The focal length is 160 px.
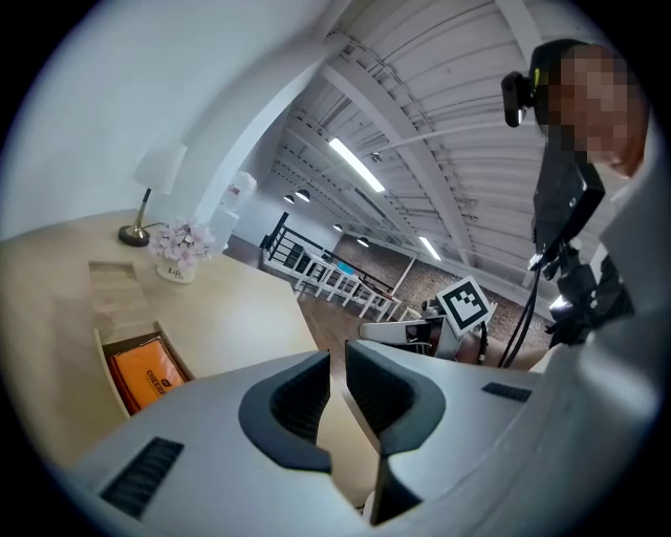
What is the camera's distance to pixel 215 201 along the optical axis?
1.137m

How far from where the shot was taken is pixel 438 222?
312.5cm

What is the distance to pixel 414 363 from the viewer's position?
7.0 centimetres

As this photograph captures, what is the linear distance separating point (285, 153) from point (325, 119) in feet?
6.910

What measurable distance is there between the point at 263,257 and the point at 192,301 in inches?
138.47

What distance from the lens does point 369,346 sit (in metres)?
0.096

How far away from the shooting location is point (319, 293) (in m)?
3.404

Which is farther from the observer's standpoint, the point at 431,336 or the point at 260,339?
the point at 260,339

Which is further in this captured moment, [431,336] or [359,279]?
[359,279]

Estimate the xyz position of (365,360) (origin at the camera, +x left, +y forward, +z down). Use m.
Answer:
(-0.017, 0.086, 0.056)

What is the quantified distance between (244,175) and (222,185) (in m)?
0.428

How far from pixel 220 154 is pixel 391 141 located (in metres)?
1.796

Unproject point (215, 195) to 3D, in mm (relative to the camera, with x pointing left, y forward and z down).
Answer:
(988, 1044, -578)

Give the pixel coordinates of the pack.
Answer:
[146,368]

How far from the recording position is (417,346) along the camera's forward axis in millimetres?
201

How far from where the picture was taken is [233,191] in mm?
1414

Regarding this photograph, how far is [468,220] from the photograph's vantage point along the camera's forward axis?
2464 millimetres

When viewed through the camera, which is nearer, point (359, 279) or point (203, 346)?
point (203, 346)
